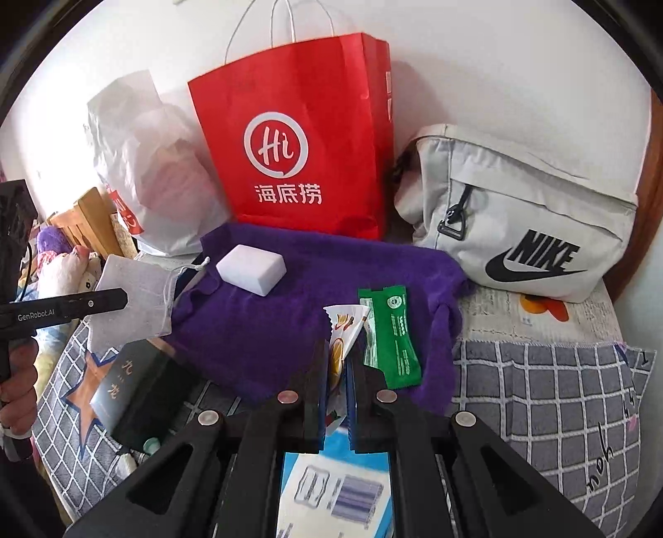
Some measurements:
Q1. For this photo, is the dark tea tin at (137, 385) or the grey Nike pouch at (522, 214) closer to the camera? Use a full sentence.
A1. Of the dark tea tin at (137, 385) and the grey Nike pouch at (522, 214), the lower depth value goes to the dark tea tin.

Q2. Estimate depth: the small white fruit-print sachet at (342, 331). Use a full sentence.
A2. In this image, the depth of the small white fruit-print sachet at (342, 331) is roughly 12.1 cm.

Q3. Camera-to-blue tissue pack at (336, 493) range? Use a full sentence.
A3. The blue tissue pack at (336, 493) is at a depth of 11.7 cm.

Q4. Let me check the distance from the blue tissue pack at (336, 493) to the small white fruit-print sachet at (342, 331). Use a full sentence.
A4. The distance of the blue tissue pack at (336, 493) from the small white fruit-print sachet at (342, 331) is about 10.6 cm.

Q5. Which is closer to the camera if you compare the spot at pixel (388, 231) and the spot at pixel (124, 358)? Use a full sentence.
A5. Between the spot at pixel (388, 231) and the spot at pixel (124, 358), the one more in the foreground is the spot at pixel (124, 358).

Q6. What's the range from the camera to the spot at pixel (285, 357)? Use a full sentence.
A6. The spot at pixel (285, 357) sits 24.7 cm from the camera.

